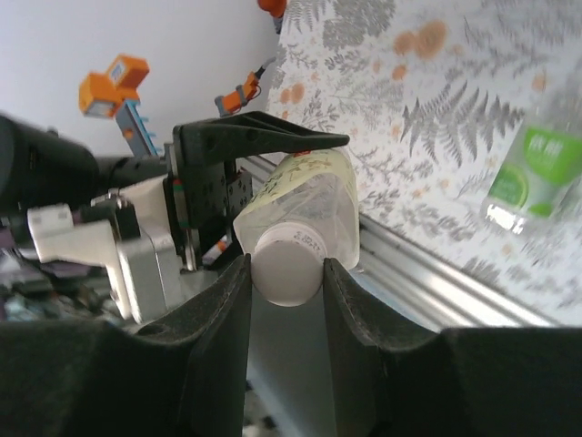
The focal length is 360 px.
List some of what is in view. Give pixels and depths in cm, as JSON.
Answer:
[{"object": "white cap", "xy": [285, 269], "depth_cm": 13.9}, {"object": "green-labelled bottle", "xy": [533, 169], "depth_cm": 31.9}]

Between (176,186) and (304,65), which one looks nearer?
(176,186)

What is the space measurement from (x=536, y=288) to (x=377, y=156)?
26.6 centimetres

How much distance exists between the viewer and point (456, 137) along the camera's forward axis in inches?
17.17

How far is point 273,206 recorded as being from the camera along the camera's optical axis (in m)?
0.171

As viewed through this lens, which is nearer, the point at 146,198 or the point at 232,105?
the point at 146,198

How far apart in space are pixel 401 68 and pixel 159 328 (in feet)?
1.688

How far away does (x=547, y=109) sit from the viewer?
1.174ft

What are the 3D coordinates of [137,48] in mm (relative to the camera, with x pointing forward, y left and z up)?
(655, 286, 311)

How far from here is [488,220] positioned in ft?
1.338

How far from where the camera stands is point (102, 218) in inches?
6.10

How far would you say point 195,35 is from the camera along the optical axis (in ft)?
2.302

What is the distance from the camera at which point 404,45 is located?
0.492 meters

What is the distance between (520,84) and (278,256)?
37.8 centimetres

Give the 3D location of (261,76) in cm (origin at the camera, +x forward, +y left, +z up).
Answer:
(81.7, 7.2, 32.1)

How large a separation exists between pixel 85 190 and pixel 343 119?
449 millimetres

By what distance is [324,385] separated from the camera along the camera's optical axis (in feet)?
2.110

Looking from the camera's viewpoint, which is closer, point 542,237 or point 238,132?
point 238,132
